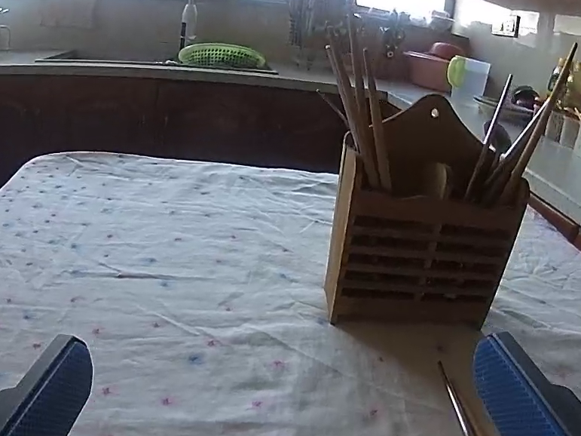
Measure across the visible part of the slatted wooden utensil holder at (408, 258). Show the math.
Actual size ≈ 19.2 cm
Edge pixels: (415, 321), (444, 98)
Size in the image = √((444 − 415)² + (321 − 98)²) = 225 px
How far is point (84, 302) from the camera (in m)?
0.348
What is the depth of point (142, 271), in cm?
40.4
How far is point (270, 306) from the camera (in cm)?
38.4
